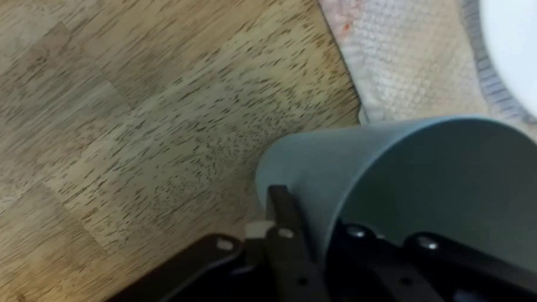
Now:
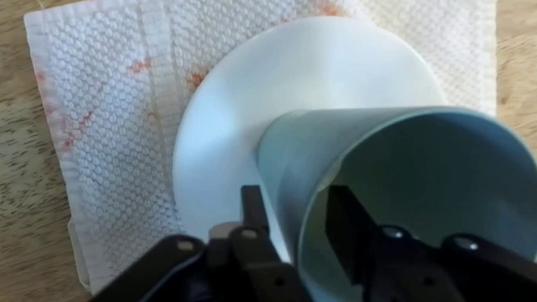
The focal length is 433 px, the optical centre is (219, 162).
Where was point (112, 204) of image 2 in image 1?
[405, 80]
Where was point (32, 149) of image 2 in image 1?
[309, 45]
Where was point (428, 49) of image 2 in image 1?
out of view
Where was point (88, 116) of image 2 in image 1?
out of view
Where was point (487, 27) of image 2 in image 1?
out of view
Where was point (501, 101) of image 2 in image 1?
out of view
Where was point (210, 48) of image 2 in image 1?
out of view
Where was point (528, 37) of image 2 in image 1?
out of view
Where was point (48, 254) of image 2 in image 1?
hidden
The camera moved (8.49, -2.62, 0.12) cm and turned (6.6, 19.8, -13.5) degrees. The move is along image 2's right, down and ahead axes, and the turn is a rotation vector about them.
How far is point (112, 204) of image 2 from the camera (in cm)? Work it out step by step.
Same point in image 1: (405, 80)
Lens distortion: small
Corrected for the turn = (405, 80) rotated by (-6.6, -19.8, 13.5) degrees = (252, 160)
Parallax in x = 252 − 112 = 140 px
Pixels from centre = 252 − 219 = 33 px
Depth = (focal length × move right − pixels from centre × move ahead) / parallax = (433 × 8.49 − 33 × 0.12) / 140 = (3676.17 − 3.96) / 140 = 3672.21 / 140 = 26.2 cm
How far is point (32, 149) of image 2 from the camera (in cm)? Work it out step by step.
Same point in image 1: (309, 45)
Lens distortion: small
Corrected for the turn = (309, 45) rotated by (-6.6, -19.8, 13.5) degrees = (177, 105)
Parallax in x = 177 − 32 = 145 px
Pixels from centre = 177 − 219 = -42 px
Depth = (focal length × move right − pixels from centre × move ahead) / parallax = (433 × 8.49 − (-42) × 0.12) / 145 = (3676.17 − (-5.04)) / 145 = 3681.21 / 145 = 25.4 cm
